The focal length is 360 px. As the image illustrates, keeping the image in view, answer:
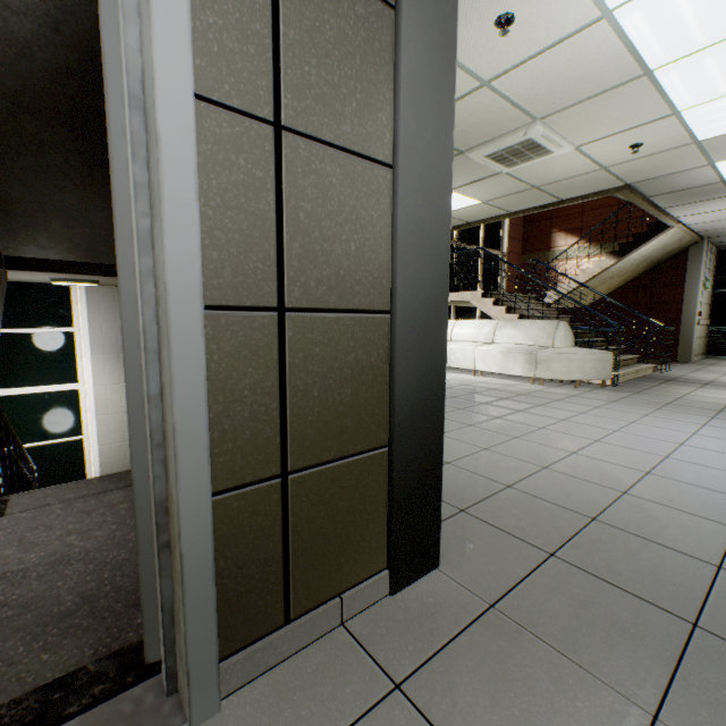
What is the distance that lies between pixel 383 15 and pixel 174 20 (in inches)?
28.8

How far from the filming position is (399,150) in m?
1.24

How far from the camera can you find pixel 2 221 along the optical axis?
11.2 ft

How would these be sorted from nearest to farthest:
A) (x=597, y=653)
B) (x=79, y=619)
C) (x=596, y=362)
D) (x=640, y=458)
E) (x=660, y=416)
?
(x=597, y=653) < (x=79, y=619) < (x=640, y=458) < (x=660, y=416) < (x=596, y=362)

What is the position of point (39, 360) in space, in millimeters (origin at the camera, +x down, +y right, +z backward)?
(-43, -4935, -5531)

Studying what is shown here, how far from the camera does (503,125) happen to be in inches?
162

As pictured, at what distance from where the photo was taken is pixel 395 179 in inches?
49.6

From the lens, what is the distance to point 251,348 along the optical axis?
101cm

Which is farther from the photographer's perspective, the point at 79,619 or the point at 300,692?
the point at 79,619

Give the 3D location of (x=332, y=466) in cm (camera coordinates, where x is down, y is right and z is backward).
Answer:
(35, -10, -123)

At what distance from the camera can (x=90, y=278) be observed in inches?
187

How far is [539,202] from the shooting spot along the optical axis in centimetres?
679

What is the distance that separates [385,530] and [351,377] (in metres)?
0.64

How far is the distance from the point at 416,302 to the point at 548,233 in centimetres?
1359

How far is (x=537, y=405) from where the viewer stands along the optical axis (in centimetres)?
470

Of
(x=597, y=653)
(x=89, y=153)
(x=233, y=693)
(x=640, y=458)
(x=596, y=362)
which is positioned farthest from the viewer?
(x=596, y=362)

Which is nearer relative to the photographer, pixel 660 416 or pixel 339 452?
pixel 339 452

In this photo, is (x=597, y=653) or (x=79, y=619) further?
(x=79, y=619)

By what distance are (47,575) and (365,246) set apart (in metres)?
1.89

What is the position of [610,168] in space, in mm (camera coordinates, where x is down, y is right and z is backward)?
(-2822, 3595, -5266)

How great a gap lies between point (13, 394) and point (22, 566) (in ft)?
17.4

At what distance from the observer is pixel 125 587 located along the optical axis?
1470mm

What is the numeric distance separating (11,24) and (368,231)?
9.66 ft
